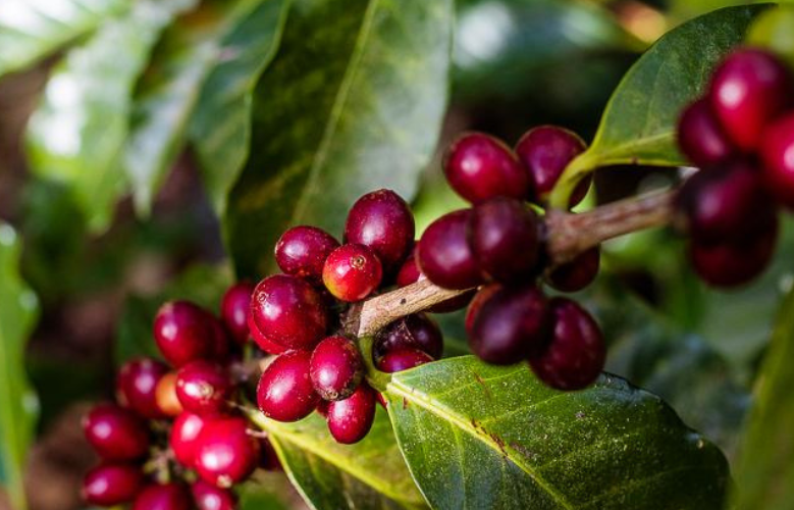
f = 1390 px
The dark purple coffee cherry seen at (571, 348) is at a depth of 236 mm.
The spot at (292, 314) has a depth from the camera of 264 mm.
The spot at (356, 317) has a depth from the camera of 275 mm.
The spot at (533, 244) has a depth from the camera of 233 mm.
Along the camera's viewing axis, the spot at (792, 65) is 214 mm out.
